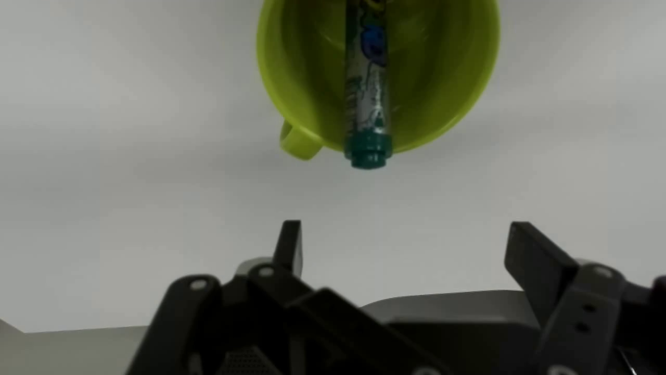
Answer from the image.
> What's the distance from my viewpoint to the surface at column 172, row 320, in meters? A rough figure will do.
0.09
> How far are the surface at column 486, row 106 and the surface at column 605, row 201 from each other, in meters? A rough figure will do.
0.15
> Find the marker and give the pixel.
column 367, row 94
